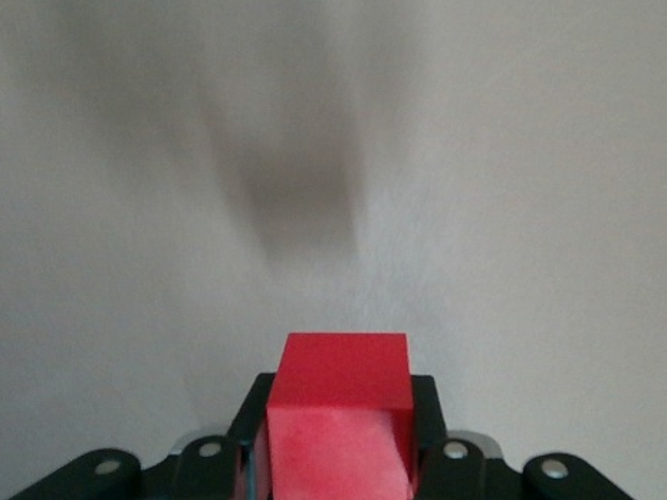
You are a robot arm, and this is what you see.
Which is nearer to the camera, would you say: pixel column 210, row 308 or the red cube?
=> red cube
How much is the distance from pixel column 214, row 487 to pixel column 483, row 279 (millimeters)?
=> 145
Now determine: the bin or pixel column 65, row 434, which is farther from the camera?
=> not in the image
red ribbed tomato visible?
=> no
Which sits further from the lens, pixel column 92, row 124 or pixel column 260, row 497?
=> pixel column 92, row 124
